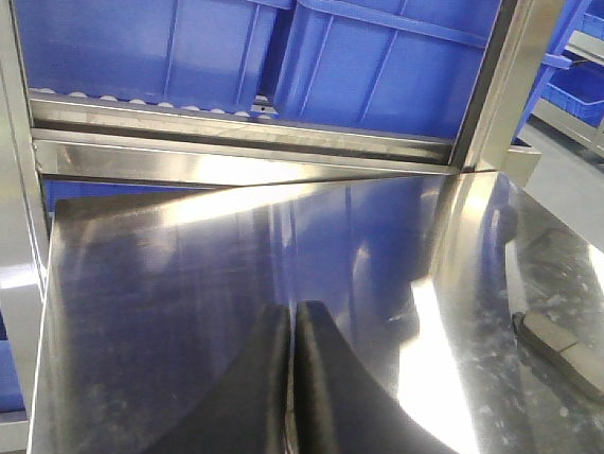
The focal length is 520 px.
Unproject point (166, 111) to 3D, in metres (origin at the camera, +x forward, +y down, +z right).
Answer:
(0.631, -0.140, -0.165)

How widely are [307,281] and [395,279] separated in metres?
0.094

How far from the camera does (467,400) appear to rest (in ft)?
1.409

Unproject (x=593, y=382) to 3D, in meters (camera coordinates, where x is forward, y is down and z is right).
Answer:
(0.449, 0.129, 0.243)

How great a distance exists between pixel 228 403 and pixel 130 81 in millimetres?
673

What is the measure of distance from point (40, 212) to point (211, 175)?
195 mm

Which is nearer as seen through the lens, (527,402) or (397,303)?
(527,402)

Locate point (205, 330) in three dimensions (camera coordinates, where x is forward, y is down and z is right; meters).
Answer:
(0.450, 0.088, -0.083)

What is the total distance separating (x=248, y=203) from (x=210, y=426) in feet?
1.844

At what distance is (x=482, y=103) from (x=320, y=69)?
0.750 ft

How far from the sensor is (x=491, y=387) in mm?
444

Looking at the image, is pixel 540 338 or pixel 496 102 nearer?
pixel 540 338

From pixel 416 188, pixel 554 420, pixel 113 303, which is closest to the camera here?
pixel 554 420

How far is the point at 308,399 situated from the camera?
0.087 metres

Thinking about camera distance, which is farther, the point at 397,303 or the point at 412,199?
the point at 412,199

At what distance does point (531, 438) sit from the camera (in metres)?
0.409

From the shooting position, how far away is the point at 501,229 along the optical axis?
65.9cm

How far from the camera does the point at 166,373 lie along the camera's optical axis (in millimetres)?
410

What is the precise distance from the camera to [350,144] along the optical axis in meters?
0.744

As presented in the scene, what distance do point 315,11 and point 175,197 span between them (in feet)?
0.960

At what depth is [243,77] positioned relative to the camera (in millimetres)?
722

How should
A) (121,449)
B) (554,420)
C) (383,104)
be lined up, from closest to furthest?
(121,449)
(554,420)
(383,104)

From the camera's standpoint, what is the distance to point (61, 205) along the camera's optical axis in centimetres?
57.5
